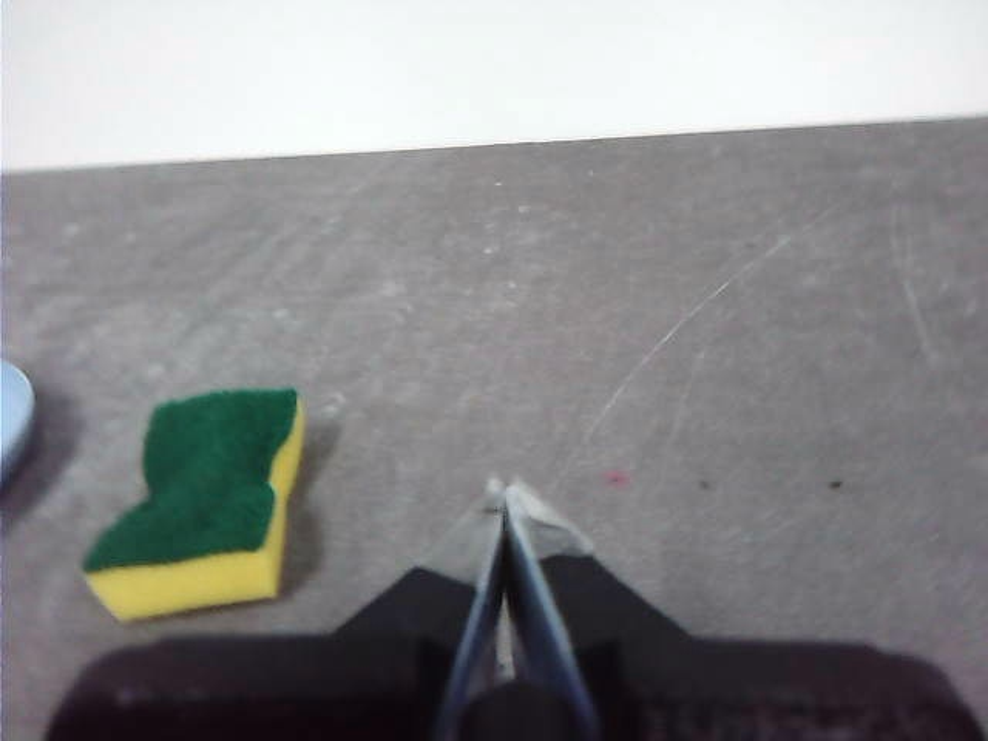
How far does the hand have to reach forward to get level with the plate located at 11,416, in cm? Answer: about 22.3 centimetres
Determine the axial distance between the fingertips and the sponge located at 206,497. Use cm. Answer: about 12.3 centimetres
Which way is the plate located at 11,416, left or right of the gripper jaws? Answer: left
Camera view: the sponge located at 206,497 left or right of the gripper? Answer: left
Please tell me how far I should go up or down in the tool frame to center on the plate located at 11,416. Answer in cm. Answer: down by 8.6 centimetres
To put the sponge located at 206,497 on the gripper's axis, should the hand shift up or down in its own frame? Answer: down
